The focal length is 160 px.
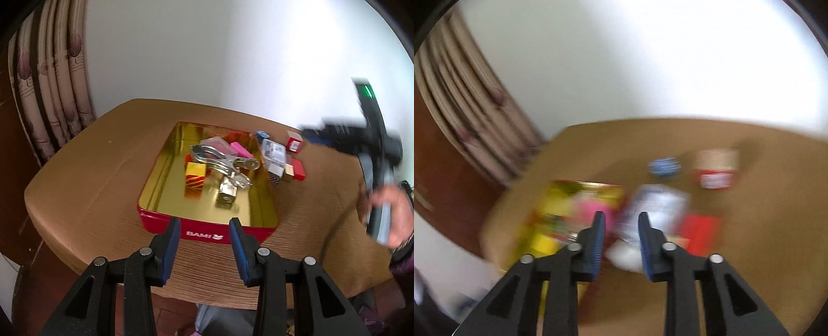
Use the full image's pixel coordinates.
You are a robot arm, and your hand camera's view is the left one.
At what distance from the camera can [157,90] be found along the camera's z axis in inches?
22.61

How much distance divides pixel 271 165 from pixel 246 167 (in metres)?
0.054

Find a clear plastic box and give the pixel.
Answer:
(274, 152)

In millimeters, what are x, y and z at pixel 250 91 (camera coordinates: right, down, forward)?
(163, -293, 494)

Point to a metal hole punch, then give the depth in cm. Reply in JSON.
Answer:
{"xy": [223, 162], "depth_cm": 28.0}

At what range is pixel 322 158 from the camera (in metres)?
0.405

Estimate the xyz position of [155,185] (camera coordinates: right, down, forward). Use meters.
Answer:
(-0.078, 0.018, 0.248)

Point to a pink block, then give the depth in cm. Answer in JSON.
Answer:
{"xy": [242, 150], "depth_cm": 31.7}

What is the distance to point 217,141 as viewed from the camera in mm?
325

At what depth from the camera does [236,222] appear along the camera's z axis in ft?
0.353

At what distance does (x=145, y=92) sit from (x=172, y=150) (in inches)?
17.52

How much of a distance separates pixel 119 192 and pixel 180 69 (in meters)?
0.488

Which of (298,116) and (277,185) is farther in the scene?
(298,116)

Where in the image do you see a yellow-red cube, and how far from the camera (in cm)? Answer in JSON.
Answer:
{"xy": [195, 177], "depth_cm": 26.0}

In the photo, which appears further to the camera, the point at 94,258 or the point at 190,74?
the point at 190,74

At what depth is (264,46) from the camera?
36.5 cm

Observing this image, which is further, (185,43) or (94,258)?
(185,43)

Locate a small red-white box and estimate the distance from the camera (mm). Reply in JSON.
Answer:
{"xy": [295, 144], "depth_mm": 378}

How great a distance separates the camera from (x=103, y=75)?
0.552 metres

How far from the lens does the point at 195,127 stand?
33.7cm

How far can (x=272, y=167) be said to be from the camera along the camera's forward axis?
0.290m

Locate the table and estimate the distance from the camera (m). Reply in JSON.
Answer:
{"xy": [85, 178], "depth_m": 0.267}

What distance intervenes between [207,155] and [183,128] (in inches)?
4.00
